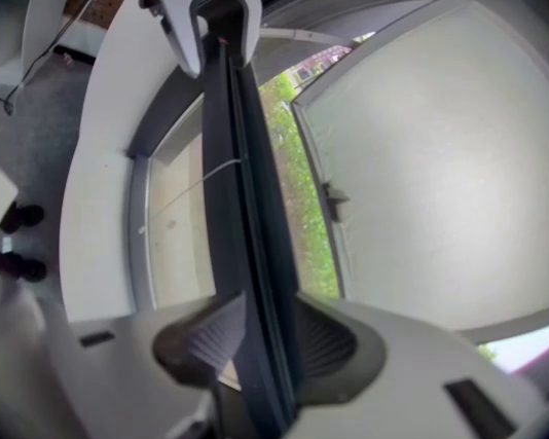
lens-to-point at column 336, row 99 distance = 40 cm
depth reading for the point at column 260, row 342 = 14 cm
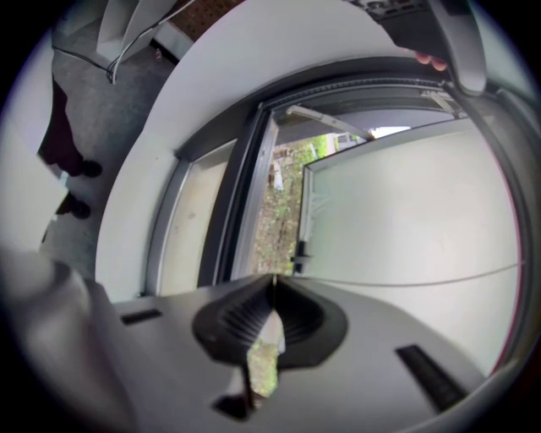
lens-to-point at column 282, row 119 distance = 37 cm
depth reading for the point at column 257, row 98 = 32 cm
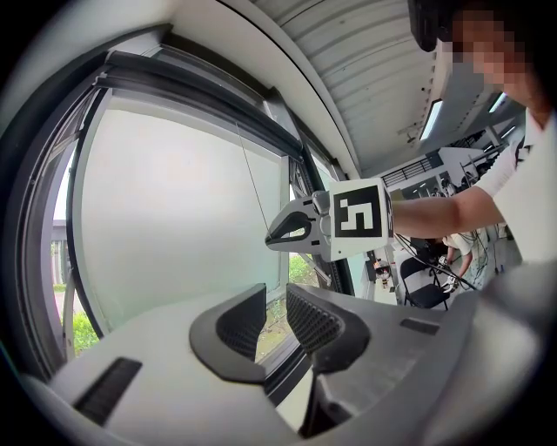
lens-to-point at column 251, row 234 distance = 56 cm
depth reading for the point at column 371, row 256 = 192 cm
